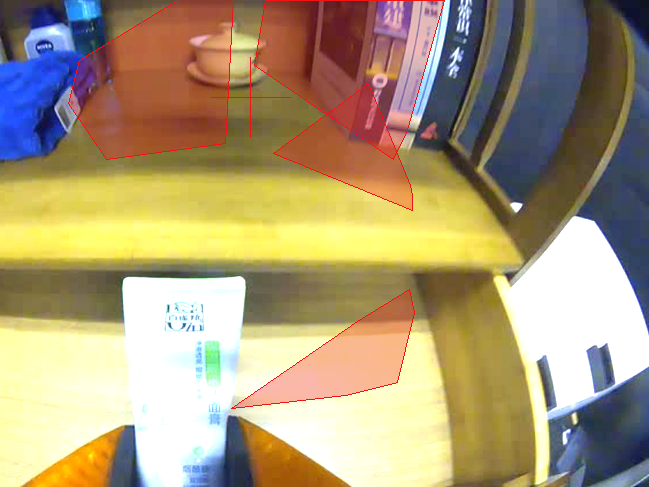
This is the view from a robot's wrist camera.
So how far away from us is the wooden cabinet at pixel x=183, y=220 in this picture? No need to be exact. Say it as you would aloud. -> Nine inches
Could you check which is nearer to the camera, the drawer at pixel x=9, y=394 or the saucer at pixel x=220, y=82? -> The drawer
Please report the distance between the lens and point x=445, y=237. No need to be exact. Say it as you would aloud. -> Twelve inches
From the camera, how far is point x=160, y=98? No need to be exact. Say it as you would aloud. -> Fourteen inches
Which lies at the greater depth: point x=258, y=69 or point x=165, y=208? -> Point x=258, y=69
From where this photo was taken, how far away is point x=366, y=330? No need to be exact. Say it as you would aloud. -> Fourteen inches
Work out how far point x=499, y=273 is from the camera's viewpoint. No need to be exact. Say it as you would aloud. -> Twelve inches
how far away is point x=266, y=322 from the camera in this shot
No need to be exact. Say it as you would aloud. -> Thirteen inches
